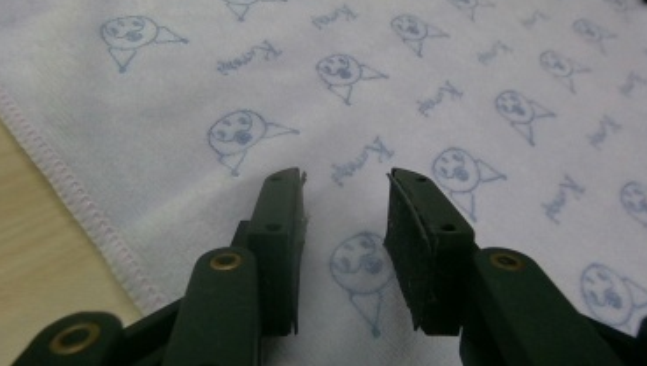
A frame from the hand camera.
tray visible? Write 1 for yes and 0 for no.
0
The spot at (137, 251) closer than the spot at (397, 37)? Write 1 for yes and 0 for no.
1
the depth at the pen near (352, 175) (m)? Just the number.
not in frame
